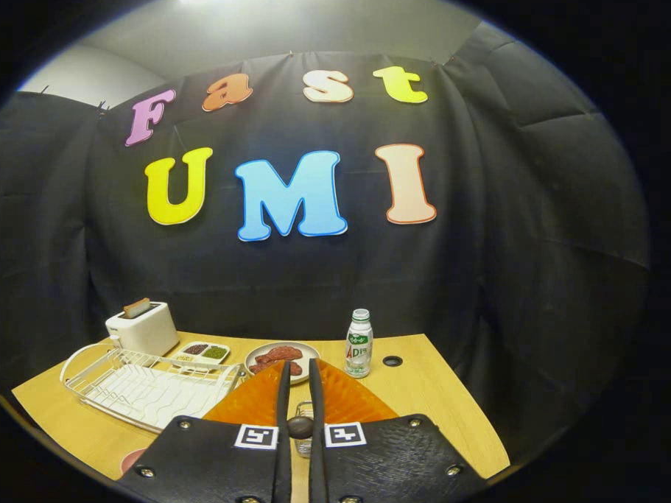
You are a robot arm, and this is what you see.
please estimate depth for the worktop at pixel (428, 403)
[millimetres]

380 mm.

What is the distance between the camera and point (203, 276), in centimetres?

73 cm.

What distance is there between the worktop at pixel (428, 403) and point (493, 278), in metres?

0.52 m.

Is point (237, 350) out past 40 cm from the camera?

Yes.

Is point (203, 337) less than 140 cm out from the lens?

Yes.

